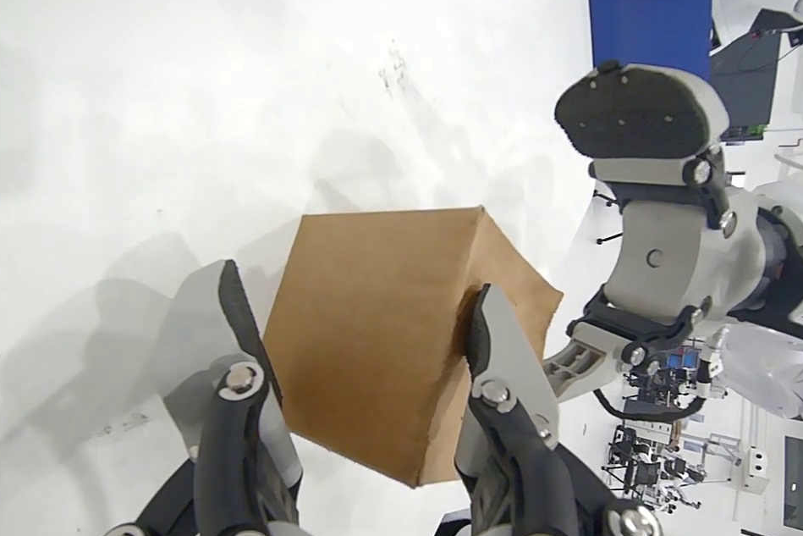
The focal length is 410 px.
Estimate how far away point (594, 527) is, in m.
0.074
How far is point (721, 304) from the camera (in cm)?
19.4
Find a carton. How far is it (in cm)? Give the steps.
Location: (375, 350)
Edge pixels: (307, 439), (468, 207)
Size in pixels = sqrt((468 - 307)^2 + (439 - 207)^2) = 282 px
Actual size: about 9.0 cm
Distance from the camera = focal length * actual size / size in pixels = 410 * 9.0 / 282 = 13.1 cm
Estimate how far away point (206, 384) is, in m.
0.086
